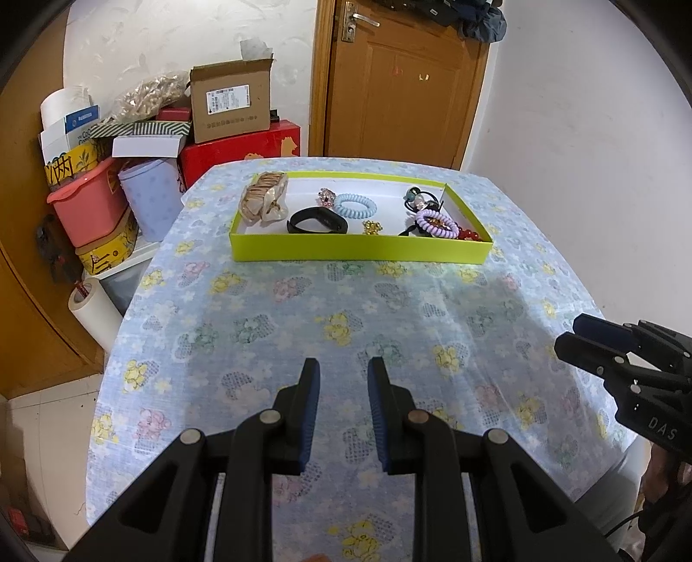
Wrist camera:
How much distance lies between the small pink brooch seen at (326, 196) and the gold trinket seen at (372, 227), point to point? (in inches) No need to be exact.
about 3 inches

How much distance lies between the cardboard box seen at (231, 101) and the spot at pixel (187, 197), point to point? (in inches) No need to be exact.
about 16 inches

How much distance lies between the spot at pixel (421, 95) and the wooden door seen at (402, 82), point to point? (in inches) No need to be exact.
about 5 inches

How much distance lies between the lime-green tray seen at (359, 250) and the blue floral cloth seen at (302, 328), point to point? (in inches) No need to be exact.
about 4 inches

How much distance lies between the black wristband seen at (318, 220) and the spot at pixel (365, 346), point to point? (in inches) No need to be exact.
about 7 inches

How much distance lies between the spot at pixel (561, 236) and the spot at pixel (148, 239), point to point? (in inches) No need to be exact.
about 66 inches

